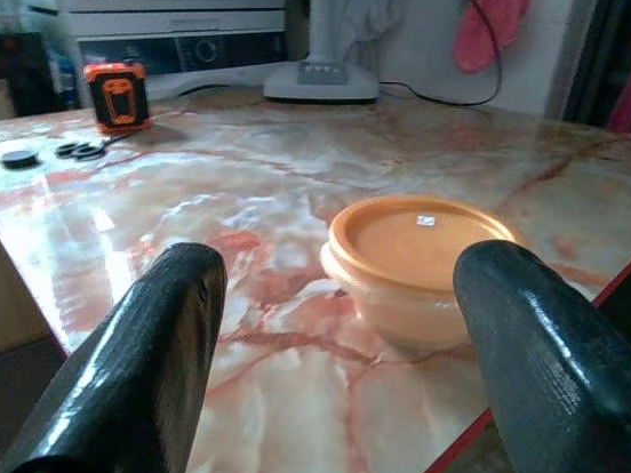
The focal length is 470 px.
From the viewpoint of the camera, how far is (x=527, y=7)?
0.887 metres

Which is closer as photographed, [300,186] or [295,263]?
[295,263]

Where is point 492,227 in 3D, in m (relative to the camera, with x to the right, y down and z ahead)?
(0.121, -0.006, 0.315)

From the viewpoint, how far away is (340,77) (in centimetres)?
88.0

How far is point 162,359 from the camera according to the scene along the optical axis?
0.213 ft

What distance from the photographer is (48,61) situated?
993mm

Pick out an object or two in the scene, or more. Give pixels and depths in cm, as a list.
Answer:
- small orange box (119,94): 66.5 cm

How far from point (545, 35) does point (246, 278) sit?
83.7 cm

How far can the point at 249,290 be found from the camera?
0.337 meters

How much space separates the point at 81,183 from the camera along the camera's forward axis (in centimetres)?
51.1

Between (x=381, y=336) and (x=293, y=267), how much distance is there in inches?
3.92

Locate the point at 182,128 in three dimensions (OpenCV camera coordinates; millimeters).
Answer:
(-208, -169, 714)

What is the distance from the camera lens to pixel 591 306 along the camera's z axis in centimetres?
7.2

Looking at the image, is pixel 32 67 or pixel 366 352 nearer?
pixel 366 352

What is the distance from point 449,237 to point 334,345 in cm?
10.9

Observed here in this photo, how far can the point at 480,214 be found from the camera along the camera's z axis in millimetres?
327

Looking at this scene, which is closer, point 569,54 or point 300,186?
point 300,186

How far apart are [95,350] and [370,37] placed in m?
1.181
